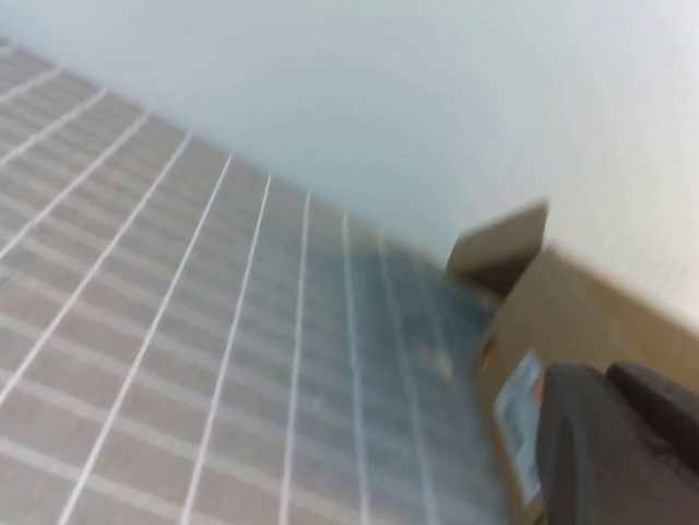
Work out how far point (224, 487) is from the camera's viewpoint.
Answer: 33.0 cm
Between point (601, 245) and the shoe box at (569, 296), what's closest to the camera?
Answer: the shoe box at (569, 296)
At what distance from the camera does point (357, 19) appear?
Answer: 68.4 cm
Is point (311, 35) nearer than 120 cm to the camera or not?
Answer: yep
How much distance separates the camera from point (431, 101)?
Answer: 72.3 cm
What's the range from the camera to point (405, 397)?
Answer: 49.4 cm
